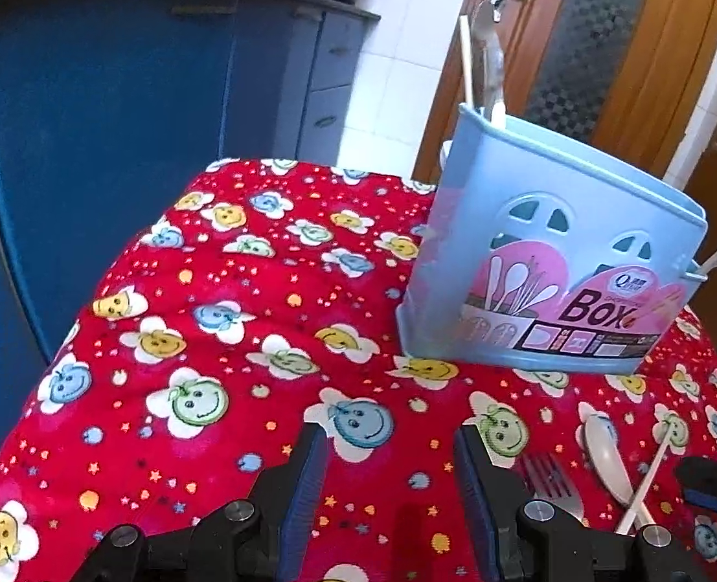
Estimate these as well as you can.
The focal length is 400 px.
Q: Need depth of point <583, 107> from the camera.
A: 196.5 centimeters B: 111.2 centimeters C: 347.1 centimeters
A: B
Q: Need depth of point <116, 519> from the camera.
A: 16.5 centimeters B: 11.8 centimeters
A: B
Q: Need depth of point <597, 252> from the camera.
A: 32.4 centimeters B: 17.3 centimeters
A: B
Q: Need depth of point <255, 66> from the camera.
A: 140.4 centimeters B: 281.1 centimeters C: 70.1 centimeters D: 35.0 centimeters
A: C
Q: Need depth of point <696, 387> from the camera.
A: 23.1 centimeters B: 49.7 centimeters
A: A
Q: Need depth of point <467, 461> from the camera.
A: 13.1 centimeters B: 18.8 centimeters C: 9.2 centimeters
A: C
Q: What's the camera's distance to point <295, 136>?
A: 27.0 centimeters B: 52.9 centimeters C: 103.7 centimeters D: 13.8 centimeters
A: C
